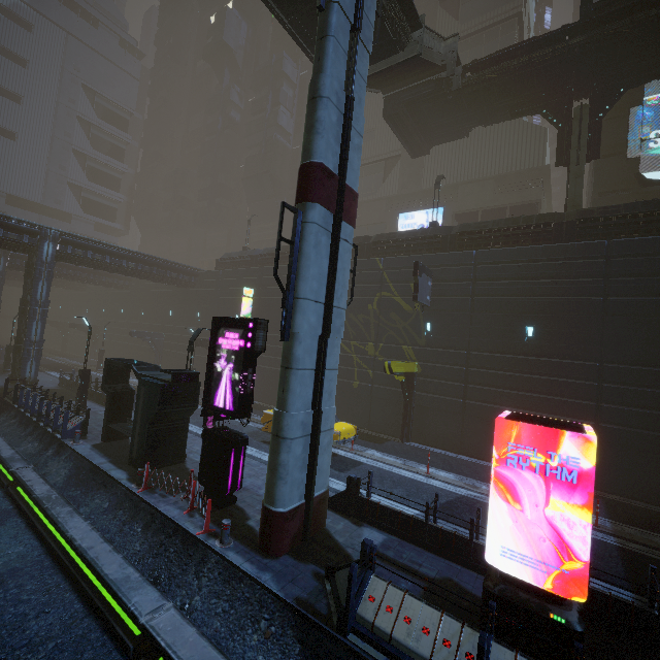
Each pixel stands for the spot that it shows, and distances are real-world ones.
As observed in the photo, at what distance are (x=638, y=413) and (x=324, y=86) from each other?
1834 cm

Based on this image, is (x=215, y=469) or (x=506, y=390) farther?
(x=506, y=390)

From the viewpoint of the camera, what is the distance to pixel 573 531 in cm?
1124

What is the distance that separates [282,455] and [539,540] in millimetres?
8833

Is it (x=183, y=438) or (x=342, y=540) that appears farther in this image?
(x=183, y=438)

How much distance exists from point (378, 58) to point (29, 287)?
2864 cm

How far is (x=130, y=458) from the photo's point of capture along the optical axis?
12.9m

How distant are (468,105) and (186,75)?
75.0 metres

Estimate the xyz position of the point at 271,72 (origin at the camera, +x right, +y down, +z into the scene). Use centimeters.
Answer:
(-875, -3862, 4953)

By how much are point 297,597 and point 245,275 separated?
2720cm

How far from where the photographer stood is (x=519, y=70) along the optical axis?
20000mm

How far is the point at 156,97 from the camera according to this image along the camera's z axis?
240 feet

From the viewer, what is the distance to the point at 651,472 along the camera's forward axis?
14.5m

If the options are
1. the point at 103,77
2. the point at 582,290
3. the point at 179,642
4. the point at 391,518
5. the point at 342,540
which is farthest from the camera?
the point at 103,77

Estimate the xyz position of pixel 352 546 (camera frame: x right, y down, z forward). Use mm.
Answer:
(614, 5984, 9141)

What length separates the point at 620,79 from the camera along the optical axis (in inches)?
759

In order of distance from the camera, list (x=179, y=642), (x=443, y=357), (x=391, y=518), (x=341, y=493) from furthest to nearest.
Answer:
(x=443, y=357), (x=341, y=493), (x=391, y=518), (x=179, y=642)

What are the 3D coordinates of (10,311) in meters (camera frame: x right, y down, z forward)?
(-75.02, -4.24, 77.56)

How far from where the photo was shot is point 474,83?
70.3ft

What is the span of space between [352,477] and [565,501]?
32.3 feet

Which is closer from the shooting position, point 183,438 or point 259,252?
point 183,438

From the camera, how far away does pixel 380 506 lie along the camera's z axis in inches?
403

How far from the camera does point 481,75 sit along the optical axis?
21094 mm
